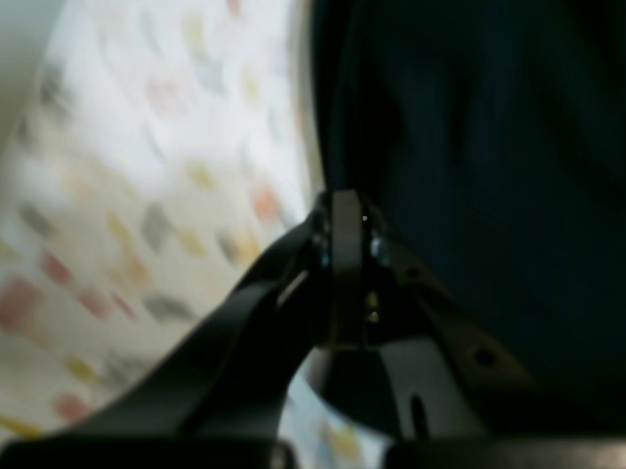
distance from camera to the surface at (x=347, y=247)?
approx. 3.9 inches
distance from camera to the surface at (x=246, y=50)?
approx. 6.9 inches
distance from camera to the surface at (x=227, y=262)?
approx. 6.4 inches
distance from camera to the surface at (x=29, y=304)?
approx. 6.5 inches
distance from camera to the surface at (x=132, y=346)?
approx. 6.4 inches
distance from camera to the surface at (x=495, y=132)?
approx. 6.2 inches
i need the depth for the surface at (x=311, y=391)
approx. 5.8 inches
